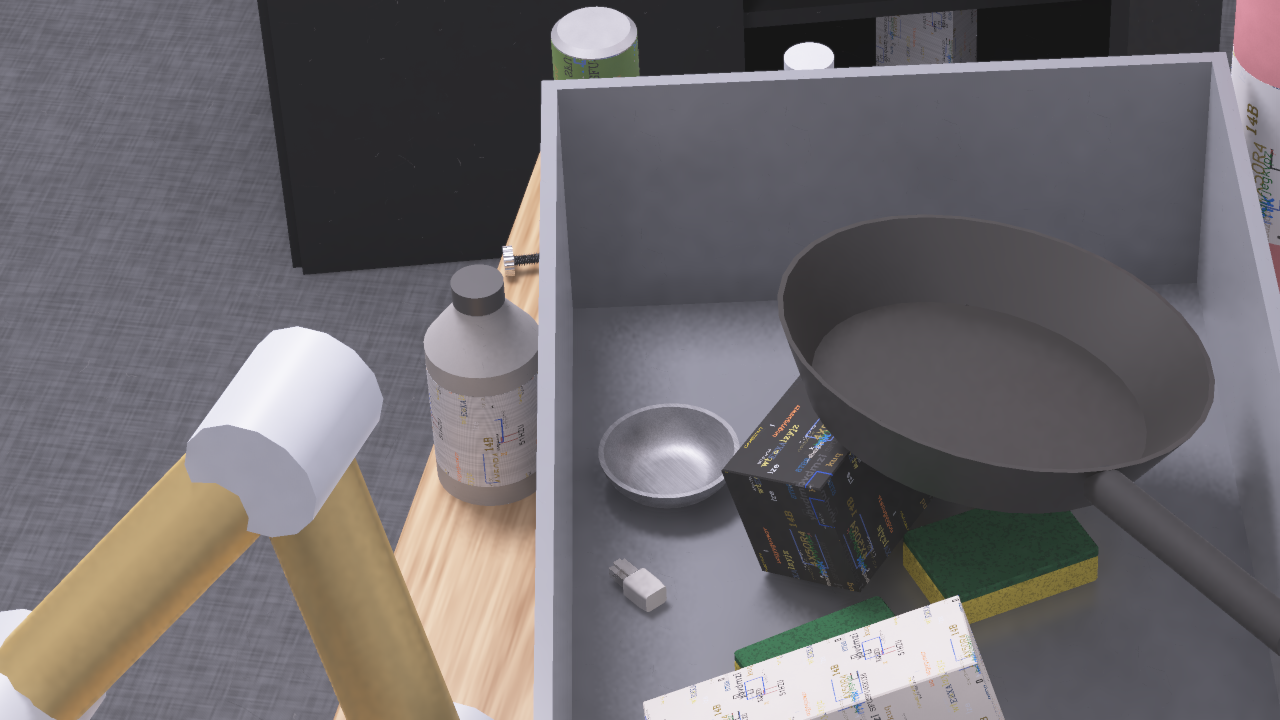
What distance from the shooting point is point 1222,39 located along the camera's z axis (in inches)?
140.29

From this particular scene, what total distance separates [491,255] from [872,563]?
132.6cm

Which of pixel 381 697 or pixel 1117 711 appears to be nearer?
pixel 381 697

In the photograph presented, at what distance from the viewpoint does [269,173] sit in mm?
3469

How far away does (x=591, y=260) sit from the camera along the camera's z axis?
226.9 cm

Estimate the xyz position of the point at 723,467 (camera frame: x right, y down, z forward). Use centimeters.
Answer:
(4.8, 6.2, 216.2)

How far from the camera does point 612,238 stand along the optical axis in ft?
7.41

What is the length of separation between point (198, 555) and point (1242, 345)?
67.0cm

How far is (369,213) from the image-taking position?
3.31 meters

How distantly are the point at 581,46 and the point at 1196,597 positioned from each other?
1.680 feet

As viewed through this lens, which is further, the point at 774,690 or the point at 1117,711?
the point at 1117,711

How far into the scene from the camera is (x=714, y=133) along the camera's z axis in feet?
7.24

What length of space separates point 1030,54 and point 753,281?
1307 millimetres

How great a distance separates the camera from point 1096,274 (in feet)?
6.87

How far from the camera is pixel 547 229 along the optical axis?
2.09 metres

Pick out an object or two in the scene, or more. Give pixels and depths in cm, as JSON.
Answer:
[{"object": "bowl", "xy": [667, 454], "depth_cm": 218.3}, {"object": "sponge", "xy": [999, 559], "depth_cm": 207.3}]

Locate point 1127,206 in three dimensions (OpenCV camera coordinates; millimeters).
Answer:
(293, -92, 2247)

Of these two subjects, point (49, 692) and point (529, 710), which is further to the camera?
point (529, 710)
